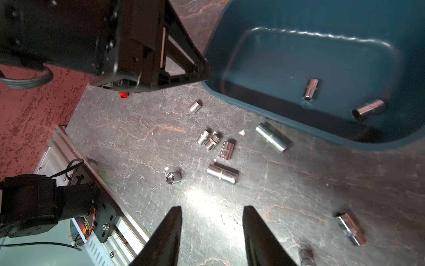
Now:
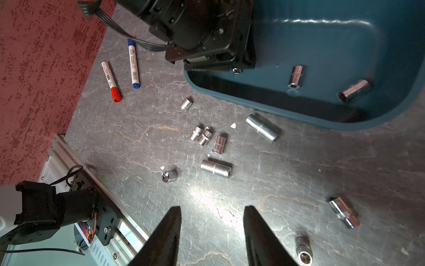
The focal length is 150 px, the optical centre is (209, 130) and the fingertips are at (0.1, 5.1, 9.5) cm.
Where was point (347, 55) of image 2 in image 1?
[363, 73]
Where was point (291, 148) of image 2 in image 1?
[300, 160]
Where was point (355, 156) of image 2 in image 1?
[364, 174]
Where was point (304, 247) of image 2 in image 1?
[308, 261]
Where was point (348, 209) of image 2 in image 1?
[355, 226]
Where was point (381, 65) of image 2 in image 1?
[398, 87]
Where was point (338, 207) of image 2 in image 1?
[345, 223]
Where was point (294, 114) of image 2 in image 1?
[305, 127]
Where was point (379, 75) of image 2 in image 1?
[396, 97]
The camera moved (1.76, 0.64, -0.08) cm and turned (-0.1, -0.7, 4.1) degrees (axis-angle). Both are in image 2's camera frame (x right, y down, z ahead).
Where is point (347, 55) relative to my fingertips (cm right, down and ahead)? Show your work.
Same point in image 1: (363, 73)
Lens distortion: small
Without the rotation = (363, 73) rotated by (0.1, 0.7, -4.1) degrees = (362, 61)
Disparity in x = 362 - 347 = 15 px
Pixels from centre = 362 - 209 = 153 px
Depth = (focal length · move right - pixels from centre · move ahead) / disparity = (150 · 1.76 - 153 · (-0.08)) / 15 = (264 - (-12.24)) / 15 = 276.24 / 15 = 18.4 cm
Right of the camera ≈ 17.1 cm
Down from the camera ≈ -8.6 cm
From the fingertips = (right, down, depth) - fingertips = (17.1, -8.6, 18.4) - (0.1, 5.1, 9.5) = (17.0, -13.7, 8.9) cm
Would closing now pinch that exact spot? no
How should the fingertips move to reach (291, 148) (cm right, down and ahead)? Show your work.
Same point in image 1: (300, 160)
Lens distortion: small
Without the rotation = (300, 160) rotated by (0.1, 0.7, -4.1) degrees = (304, 153)
Disparity in x = 304 - 291 = 13 px
Pixels from centre = 304 - 209 = 95 px
Depth = (focal length · move right - pixels from centre · move ahead) / disparity = (150 · 1.76 - 95 · (-0.08)) / 13 = (264 - (-7.6)) / 13 = 271.6 / 13 = 20.9 cm
Right of the camera ≈ 11.5 cm
Down from the camera ≈ 2.3 cm
From the fingertips = (right, down, depth) - fingertips = (11.5, 2.3, 20.9) - (0.1, 5.1, 9.5) = (11.4, -2.8, 11.4) cm
Would closing now pinch that exact spot? no
